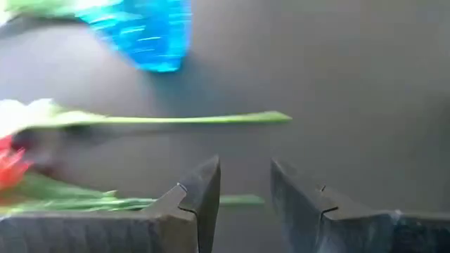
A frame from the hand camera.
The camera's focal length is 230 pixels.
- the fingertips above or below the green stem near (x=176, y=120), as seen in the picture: below
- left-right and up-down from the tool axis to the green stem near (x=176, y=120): left 2.6 inches, down 0.9 inches
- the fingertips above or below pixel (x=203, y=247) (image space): above
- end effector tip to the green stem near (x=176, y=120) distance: 6.2 inches
